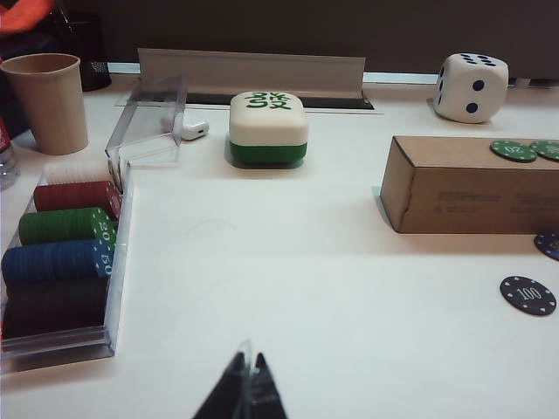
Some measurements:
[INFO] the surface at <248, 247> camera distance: 334 mm
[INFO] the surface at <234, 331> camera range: 264 mm
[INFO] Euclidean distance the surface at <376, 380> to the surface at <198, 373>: 107 mm
